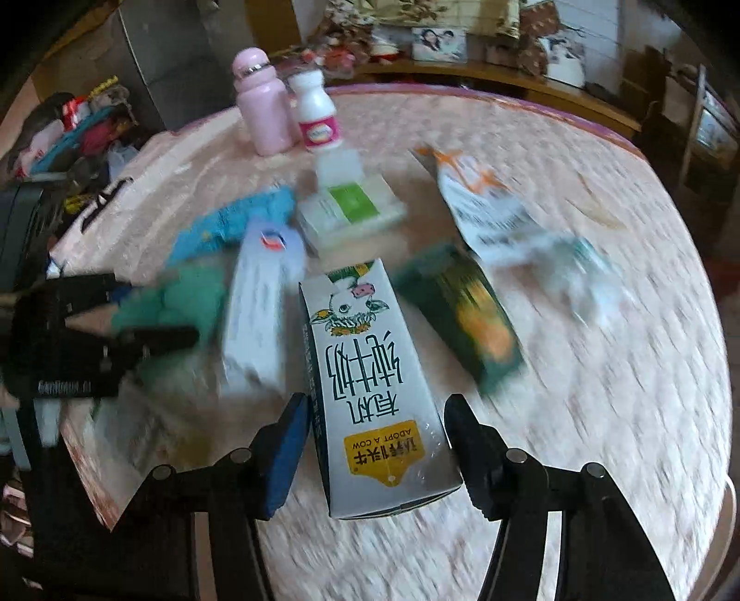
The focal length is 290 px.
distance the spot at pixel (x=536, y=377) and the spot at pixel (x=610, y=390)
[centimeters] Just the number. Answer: 5.5
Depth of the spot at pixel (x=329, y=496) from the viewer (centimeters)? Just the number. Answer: 8.4
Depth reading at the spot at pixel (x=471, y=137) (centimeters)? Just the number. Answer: 28.5
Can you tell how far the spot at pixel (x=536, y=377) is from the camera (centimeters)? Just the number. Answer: 13.7
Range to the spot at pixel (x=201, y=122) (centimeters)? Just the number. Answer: 65.2
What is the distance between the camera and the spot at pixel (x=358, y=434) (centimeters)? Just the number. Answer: 9.5
